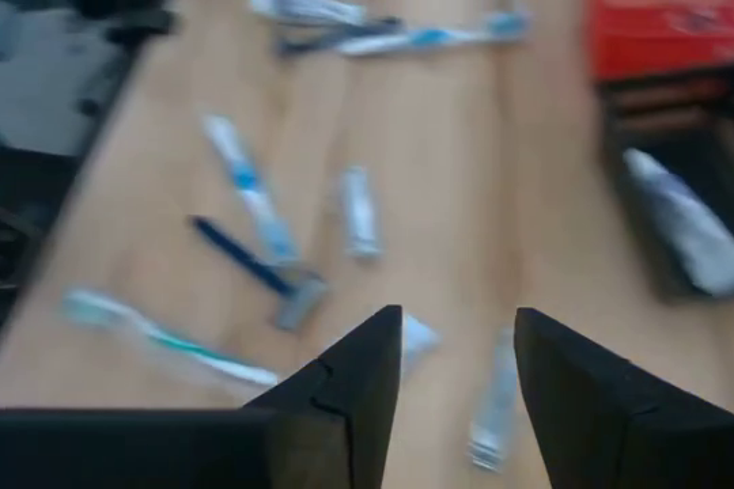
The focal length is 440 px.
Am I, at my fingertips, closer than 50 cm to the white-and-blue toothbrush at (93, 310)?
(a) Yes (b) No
a
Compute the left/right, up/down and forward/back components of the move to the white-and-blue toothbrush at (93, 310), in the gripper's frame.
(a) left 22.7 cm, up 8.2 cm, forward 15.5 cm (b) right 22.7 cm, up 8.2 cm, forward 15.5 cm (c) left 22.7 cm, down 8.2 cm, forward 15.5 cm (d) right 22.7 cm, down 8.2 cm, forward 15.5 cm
c
